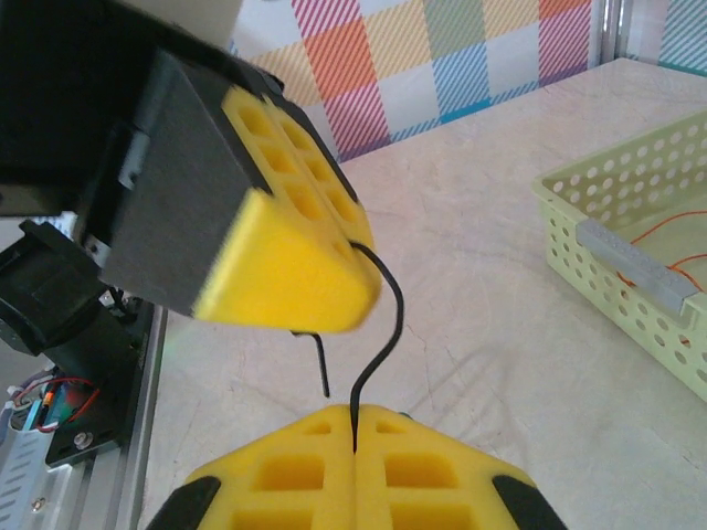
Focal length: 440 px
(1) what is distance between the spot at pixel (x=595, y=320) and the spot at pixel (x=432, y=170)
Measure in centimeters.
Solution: 29.0
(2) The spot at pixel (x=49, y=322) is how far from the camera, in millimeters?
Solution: 332
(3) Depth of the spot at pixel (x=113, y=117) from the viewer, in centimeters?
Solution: 10.8
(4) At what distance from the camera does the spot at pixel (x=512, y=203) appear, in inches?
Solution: 17.6
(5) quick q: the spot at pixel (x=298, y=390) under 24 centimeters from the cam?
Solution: No.
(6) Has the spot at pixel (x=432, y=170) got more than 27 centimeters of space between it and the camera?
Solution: Yes.
